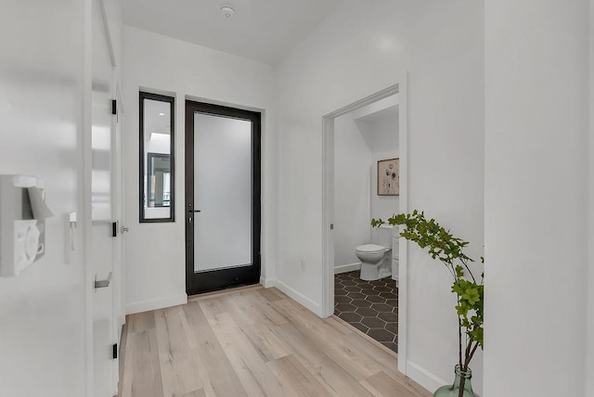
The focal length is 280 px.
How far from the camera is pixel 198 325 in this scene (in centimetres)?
262

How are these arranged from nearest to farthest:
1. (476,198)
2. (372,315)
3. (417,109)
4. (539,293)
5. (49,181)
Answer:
(49,181) → (539,293) → (476,198) → (417,109) → (372,315)

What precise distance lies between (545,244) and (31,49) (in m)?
1.30

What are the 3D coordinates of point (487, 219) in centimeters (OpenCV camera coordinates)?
(64, 7, 95)

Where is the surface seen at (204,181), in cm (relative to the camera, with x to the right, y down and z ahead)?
(-114, -21, 346)

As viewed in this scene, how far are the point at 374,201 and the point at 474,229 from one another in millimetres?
3180

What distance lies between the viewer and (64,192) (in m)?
0.71

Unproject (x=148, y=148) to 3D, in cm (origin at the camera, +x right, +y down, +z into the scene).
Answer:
(-161, -54, 304)

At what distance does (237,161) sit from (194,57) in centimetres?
128

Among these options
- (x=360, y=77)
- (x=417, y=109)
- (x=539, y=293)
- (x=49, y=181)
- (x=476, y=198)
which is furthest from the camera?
(x=360, y=77)

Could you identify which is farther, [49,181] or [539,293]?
[539,293]

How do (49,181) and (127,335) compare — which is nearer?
(49,181)

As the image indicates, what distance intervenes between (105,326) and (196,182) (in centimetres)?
219

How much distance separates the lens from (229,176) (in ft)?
11.9

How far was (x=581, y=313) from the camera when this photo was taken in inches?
28.8

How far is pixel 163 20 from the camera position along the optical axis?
277 centimetres

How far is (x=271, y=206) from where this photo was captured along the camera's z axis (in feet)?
12.2

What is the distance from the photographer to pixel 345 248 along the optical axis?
447 cm

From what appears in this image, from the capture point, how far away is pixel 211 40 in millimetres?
3115

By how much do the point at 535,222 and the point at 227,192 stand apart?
126 inches

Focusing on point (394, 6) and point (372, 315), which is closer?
point (394, 6)

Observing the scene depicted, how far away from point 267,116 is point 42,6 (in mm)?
3165

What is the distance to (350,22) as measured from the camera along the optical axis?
2.45m
